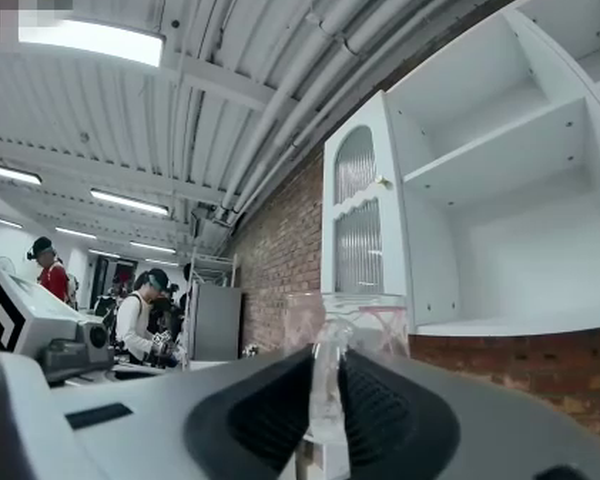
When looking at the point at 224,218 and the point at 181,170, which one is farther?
the point at 224,218

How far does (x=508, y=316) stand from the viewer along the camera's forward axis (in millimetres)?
353

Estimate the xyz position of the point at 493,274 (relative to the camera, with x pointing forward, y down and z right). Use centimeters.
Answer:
(40.5, 8.7, 47.5)

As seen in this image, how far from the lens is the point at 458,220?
0.52m

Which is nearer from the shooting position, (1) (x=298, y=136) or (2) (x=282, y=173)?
(1) (x=298, y=136)

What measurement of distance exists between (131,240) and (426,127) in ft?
16.45

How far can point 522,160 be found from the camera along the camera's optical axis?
0.28 m

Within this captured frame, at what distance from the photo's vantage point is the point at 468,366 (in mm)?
454

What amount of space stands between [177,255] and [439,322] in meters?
4.66

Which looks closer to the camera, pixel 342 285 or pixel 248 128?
pixel 342 285

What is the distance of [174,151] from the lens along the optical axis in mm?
2360

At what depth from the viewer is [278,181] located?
2255mm

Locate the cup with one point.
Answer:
[345, 321]

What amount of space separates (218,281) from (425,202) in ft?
11.15

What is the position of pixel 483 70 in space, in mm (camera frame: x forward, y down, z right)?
(363, -466, 479)

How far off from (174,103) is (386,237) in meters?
2.27

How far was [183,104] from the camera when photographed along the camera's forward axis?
1715mm

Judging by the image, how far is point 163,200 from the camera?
3.46 meters
